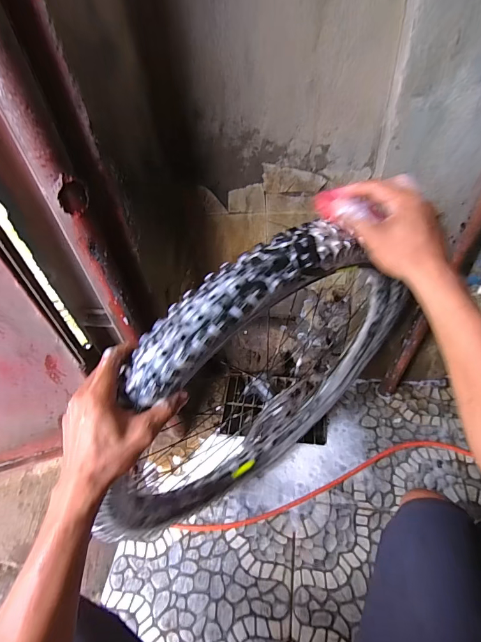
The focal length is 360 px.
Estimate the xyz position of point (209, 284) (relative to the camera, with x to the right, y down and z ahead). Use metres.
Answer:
(-0.033, -0.038, 0.378)

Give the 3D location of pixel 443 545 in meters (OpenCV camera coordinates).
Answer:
(0.298, 0.330, 0.522)

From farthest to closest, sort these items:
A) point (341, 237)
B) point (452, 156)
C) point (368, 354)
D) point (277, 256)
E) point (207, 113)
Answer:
point (368, 354), point (207, 113), point (452, 156), point (341, 237), point (277, 256)

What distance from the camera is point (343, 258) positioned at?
0.430 m

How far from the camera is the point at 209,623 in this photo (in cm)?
71.1

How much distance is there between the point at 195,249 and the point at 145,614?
2.529ft

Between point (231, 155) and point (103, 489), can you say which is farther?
point (231, 155)

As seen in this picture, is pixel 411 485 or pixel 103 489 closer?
pixel 103 489

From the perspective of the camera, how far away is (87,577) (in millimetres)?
797

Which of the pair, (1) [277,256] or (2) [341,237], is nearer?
(1) [277,256]

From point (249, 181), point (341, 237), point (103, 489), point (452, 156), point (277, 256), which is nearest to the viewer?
point (103, 489)

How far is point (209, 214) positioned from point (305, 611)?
850 mm

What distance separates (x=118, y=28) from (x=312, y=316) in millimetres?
696

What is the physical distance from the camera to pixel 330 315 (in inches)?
36.19

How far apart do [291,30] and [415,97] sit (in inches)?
8.50

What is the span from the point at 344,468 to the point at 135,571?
1.756 ft

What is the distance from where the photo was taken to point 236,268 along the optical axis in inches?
15.05

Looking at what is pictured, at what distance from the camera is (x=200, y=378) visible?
1.038 metres

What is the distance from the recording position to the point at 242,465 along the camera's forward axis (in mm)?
838

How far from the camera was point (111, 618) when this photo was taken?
1.588 feet

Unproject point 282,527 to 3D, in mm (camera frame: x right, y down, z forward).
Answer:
(98, 476, 821)

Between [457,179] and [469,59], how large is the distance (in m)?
0.180

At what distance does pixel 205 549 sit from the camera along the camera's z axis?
79.7 centimetres
